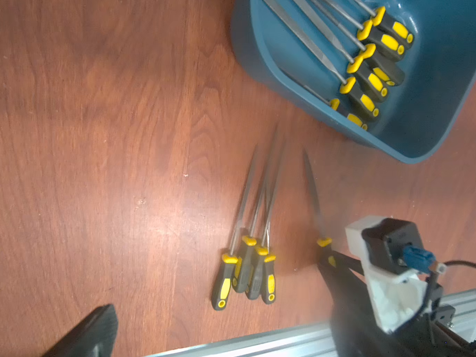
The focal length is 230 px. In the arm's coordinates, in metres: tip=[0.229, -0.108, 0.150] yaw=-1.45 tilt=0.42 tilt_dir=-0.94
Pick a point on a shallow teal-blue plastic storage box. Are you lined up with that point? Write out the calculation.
Shallow teal-blue plastic storage box: at (459, 55)
Going straight down, the gripper lands at: (172, 195)
Offset right in the image ≈ 0.283 m
Offset up in the image ≈ 0.121 m
Image right, in the arm's axes = (cos(yaw), sin(yaw)) = (cos(-1.45), sin(-1.45)) = (0.121, -0.993)
Image up, in the arm's axes = (-sin(yaw), cos(yaw)) = (0.993, 0.121)
Move = offset right * image right + offset up * image up = 0.283 * (0.121, -0.993) + 0.121 * (0.993, 0.121) = (0.154, -0.266) m
Goal = tip + move = (0.229, -0.108) + (0.154, -0.266) = (0.383, -0.374) m
Length of the move = sqrt(0.154^2 + (-0.266)^2) = 0.307 m
Lined up (within 0.02 m)? 0.307 >= 0.02, so no
